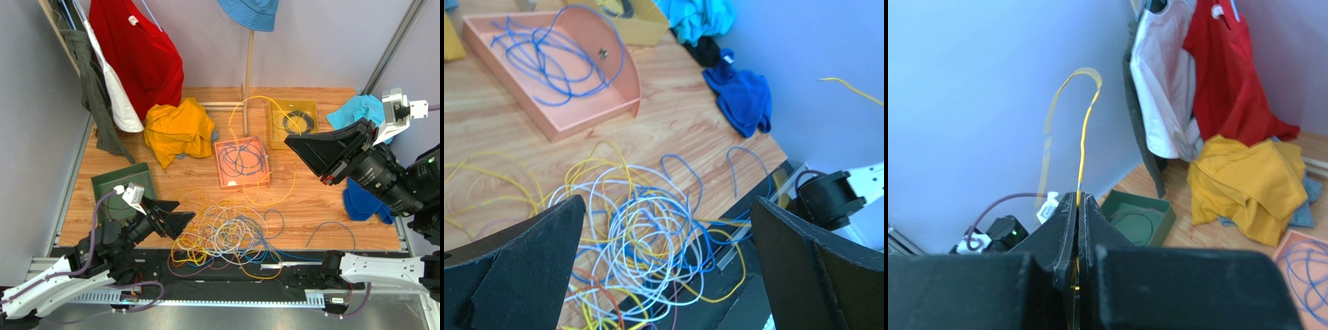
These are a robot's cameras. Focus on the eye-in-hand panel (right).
- In terms of depth, which comes first from the camera: the spot at [980, 67] or the spot at [1022, 314]?
Options: the spot at [1022, 314] | the spot at [980, 67]
- the spot at [1022, 314]
- In terms of depth, which comes first from the camera: the spot at [1183, 229] or the spot at [1213, 110]?
Options: the spot at [1183, 229] | the spot at [1213, 110]
- the spot at [1183, 229]
- In terms of depth, which comes first from the camera: the spot at [913, 195] or the spot at [1064, 191]?
Options: the spot at [913, 195] | the spot at [1064, 191]
- the spot at [913, 195]
- Camera distance of the spot at [1304, 29]?
Options: 0.272 m | 0.696 m | 0.435 m
- 0.696 m
- Please estimate how far the spot at [1064, 191] lies from the spot at [1304, 29].
Options: 0.759 m | 0.426 m | 0.239 m | 0.135 m
- 0.759 m
